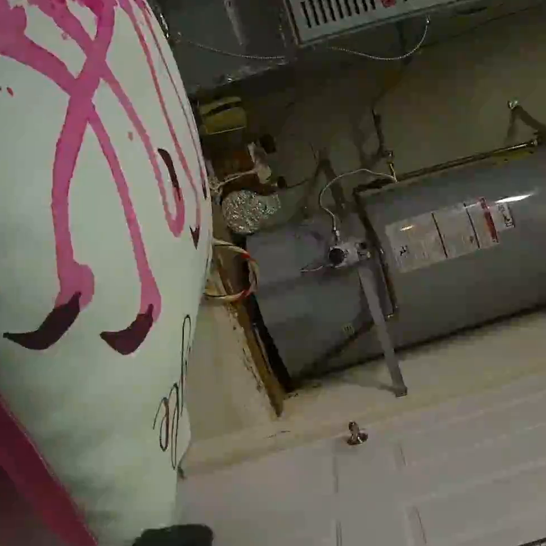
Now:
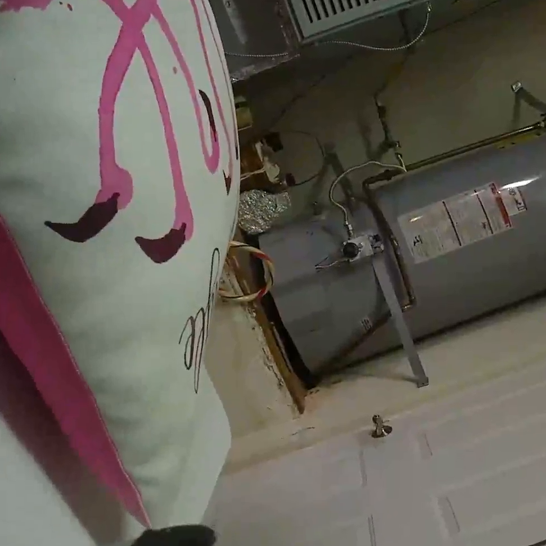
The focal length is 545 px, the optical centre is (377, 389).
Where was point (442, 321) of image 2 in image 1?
[425, 332]
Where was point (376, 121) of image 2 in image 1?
[371, 129]
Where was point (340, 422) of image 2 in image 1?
[317, 427]
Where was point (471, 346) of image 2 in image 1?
[452, 358]
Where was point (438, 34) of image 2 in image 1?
[438, 47]
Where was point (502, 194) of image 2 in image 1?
[492, 210]
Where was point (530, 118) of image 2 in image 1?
[524, 135]
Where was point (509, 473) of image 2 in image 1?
[480, 487]
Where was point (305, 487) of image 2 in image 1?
[276, 490]
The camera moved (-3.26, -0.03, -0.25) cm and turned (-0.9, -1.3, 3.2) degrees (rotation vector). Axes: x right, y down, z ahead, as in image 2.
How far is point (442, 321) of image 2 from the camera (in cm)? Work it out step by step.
In image 1: (425, 332)
Lens distortion: small
With the camera's turn undone = (425, 332) rotated by (0.9, 1.3, -3.2) degrees = (434, 320)
Disparity in x = 434 - 442 = -8 px, too small to triangulate
Estimated depth ≈ 215.9 cm
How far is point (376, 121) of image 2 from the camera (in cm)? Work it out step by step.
In image 1: (371, 129)
Lens distortion: small
With the camera's turn undone = (371, 129) rotated by (0.9, 1.3, -3.2) degrees = (369, 119)
Disparity in x = 369 - 376 = -7 px, too small to triangulate
Estimated depth ≈ 224.9 cm
